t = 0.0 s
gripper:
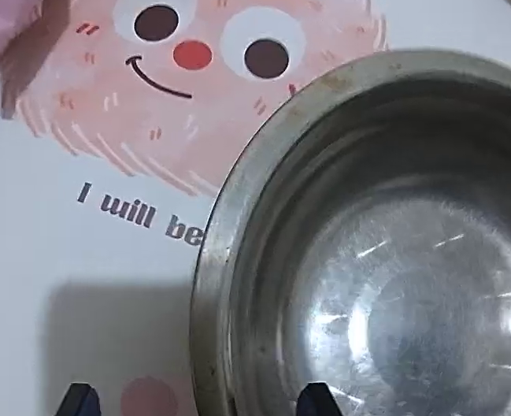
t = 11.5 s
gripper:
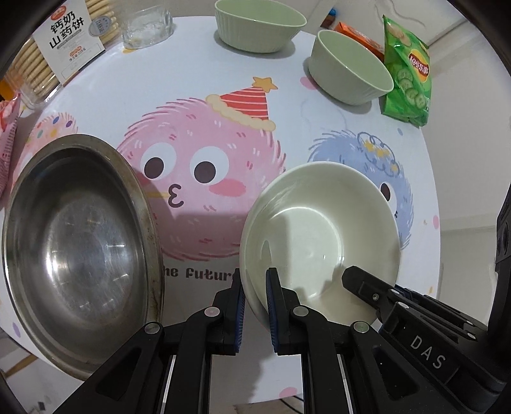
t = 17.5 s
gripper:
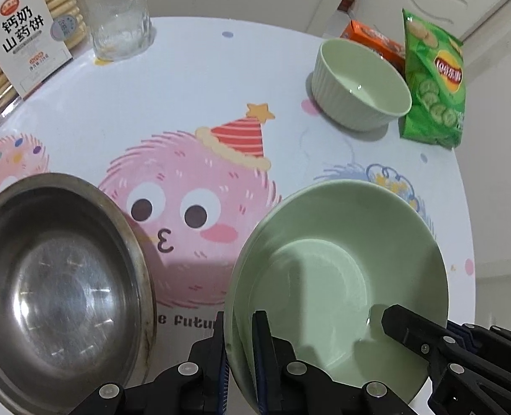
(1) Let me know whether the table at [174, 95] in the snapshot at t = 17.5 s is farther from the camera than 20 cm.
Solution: yes
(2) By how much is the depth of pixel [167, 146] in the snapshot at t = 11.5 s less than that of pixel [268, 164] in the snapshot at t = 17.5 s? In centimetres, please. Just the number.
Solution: 8.4
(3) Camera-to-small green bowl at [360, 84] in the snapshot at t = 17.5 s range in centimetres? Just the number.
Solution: 28.8
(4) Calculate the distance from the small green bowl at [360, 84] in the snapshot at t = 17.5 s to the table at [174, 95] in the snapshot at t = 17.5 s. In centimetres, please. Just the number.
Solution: 22.6
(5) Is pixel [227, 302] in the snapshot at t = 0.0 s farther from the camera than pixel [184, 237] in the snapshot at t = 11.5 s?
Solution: no
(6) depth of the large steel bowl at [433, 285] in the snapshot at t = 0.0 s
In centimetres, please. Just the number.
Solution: 18.2
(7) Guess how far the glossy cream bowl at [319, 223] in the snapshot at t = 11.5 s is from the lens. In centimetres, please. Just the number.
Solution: 15.6
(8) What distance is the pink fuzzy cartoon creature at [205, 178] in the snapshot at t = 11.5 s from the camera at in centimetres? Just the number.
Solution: 15.5
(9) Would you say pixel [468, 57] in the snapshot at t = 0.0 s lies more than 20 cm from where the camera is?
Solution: no
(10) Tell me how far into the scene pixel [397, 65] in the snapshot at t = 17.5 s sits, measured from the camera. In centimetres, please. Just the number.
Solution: 29.6
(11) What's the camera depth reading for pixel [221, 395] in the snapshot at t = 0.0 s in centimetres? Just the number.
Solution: 11.5
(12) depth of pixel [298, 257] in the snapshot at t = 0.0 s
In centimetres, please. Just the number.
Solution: 16.8
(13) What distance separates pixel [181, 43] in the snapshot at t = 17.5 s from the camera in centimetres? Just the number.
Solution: 26.9
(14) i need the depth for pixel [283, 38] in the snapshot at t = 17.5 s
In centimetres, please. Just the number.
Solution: 30.8
